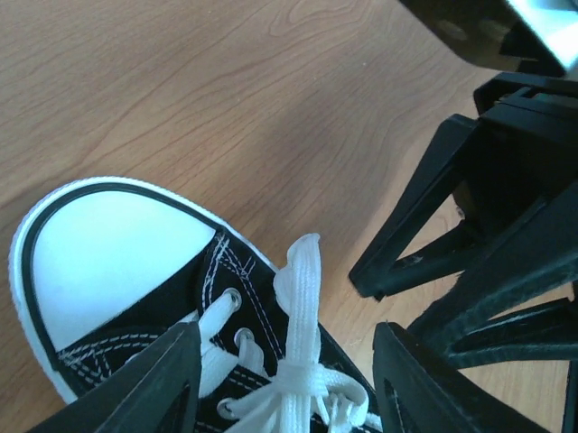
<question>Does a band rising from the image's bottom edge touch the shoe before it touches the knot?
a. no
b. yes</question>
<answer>a</answer>
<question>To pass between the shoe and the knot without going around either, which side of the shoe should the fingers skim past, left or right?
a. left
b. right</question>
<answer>b</answer>
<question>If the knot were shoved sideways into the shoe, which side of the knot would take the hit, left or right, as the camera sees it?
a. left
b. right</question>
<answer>a</answer>
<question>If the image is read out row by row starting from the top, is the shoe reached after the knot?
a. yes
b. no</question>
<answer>b</answer>
